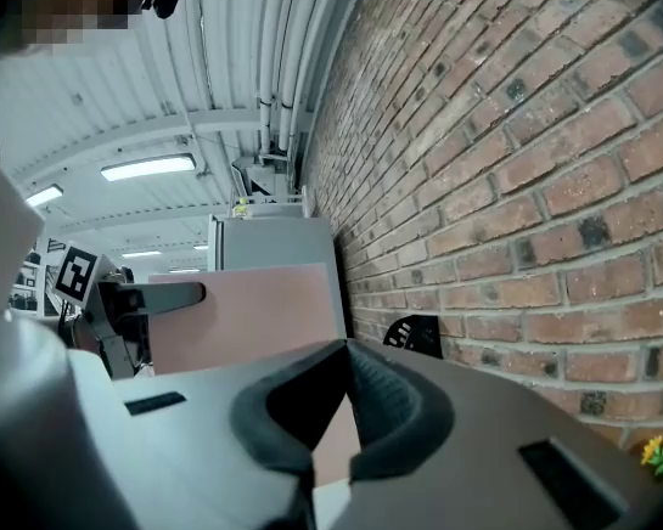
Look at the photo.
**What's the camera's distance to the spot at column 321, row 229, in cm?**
roughly 84.0 centimeters

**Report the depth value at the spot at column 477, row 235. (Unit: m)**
roughly 0.263 meters

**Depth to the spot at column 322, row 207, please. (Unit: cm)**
roughly 121.0 centimeters

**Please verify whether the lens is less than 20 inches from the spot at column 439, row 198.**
yes

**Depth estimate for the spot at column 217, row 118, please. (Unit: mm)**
roughly 1228 millimeters

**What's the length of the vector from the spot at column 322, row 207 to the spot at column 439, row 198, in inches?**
roughly 37.7 inches

